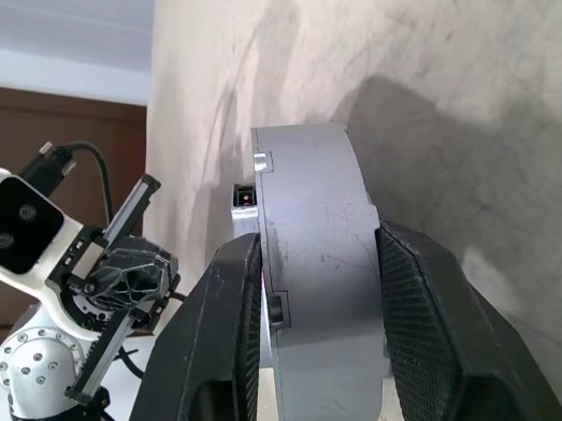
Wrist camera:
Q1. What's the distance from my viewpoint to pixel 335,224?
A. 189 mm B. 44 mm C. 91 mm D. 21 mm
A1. C. 91 mm

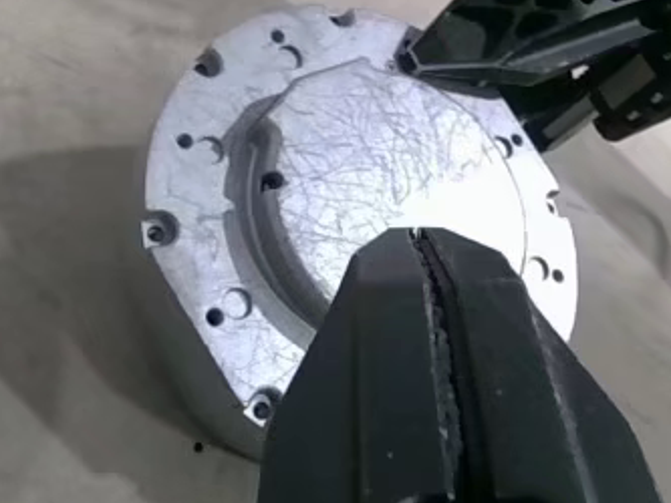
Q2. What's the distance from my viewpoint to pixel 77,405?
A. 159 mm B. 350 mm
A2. A. 159 mm

